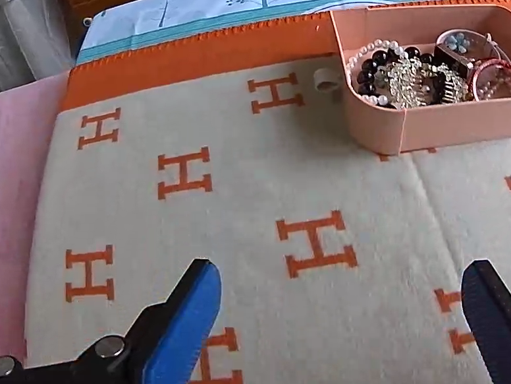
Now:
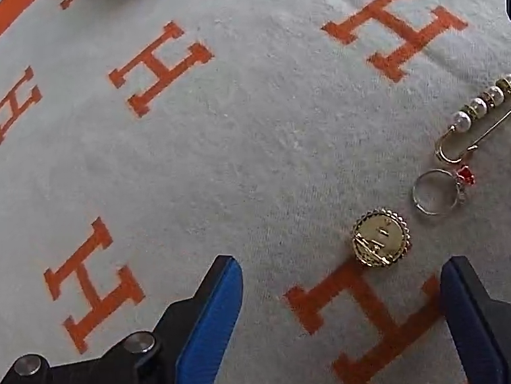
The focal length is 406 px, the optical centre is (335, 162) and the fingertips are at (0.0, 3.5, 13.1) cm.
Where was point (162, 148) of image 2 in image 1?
[297, 313]
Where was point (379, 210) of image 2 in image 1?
out of view
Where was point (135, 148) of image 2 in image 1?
[278, 300]
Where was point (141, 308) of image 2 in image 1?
out of view
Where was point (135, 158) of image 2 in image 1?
[276, 308]
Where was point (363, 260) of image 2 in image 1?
out of view
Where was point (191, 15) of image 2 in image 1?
[355, 217]
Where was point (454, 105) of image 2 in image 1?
out of view
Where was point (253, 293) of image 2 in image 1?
out of view
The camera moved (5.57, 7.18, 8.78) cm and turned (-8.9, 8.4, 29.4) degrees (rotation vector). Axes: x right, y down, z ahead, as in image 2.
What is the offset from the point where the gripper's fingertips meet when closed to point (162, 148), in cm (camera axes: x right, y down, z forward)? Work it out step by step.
Same point in image 1: (297, 313)
Lens distortion: too large to triangulate
Estimated depth ≈ 16.3 cm
Right of the camera ≈ -7.4 cm
Down from the camera ≈ -0.6 cm
Offset = (right, down, depth) - fingertips = (-7.4, -0.6, 16.3) - (0.0, 3.5, 13.1) = (-7.4, -4.1, 3.2) cm
Between the fingers? no
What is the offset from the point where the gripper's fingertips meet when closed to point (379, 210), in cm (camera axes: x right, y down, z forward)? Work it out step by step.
Same point in image 1: out of view, so can't triangulate
Estimated depth ≈ 13.7 cm
Right of the camera = (x - centre x) * depth / focal length = (379 - 335) * 13.7 / 406 = 1.5 cm
Down from the camera = (y - centre y) * depth / focal length = (210 - 162) * 13.7 / 406 = 1.6 cm
Offset = (right, down, depth) - fingertips = (1.5, 1.6, 13.7) - (0.0, 3.5, 13.1) = (1.5, -1.9, 0.6) cm
Between the fingers? maybe
